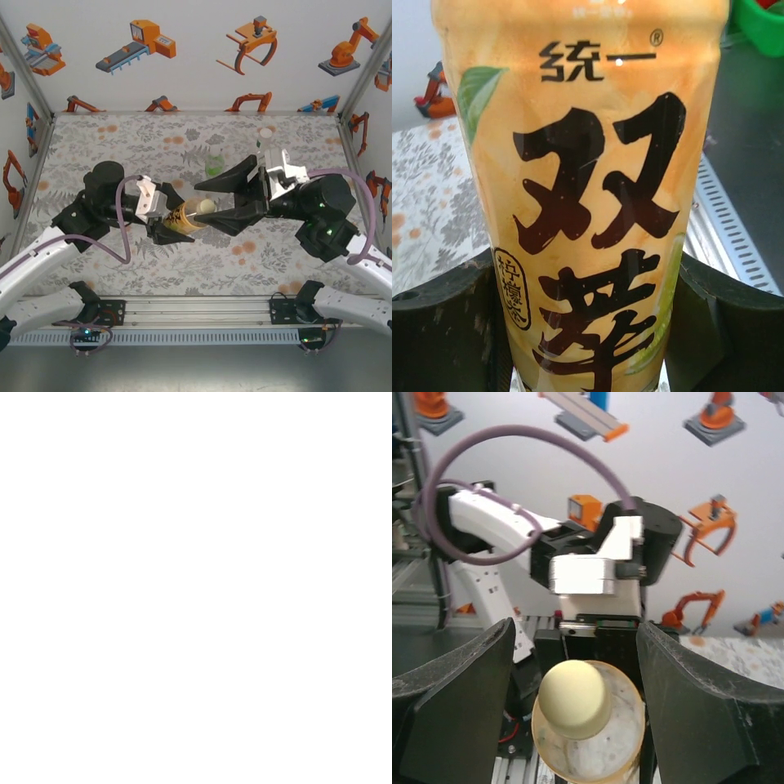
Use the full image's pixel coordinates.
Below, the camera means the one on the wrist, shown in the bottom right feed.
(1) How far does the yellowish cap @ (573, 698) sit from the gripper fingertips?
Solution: Around 1.3in
